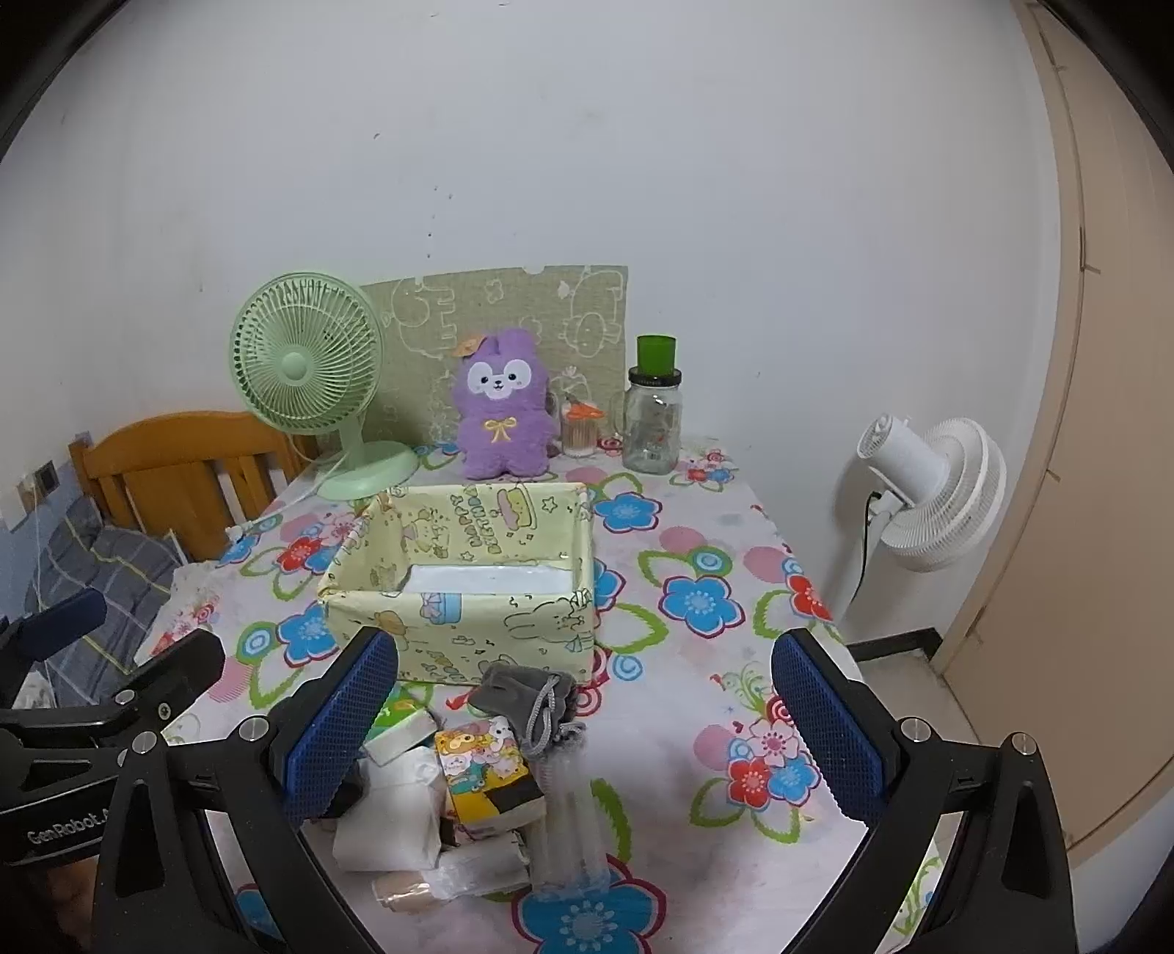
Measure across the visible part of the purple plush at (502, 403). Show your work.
Physical span: about 12.7 cm
Opposite edges: (457, 408), (545, 400)
Span in the image = sqrt((545 - 457)^2 + (408 - 400)^2) = 88 px
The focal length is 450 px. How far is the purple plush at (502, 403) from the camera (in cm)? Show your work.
Depth = focal length * physical span / span in the image = 450 * 12.7 / 88 = 64.9 cm
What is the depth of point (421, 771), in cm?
23.2
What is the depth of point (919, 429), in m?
0.748
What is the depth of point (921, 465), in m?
0.579
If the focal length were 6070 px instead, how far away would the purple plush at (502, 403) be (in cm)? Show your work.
Depth = focal length * physical span / span in the image = 6070 * 12.7 / 88 = 876.0 cm
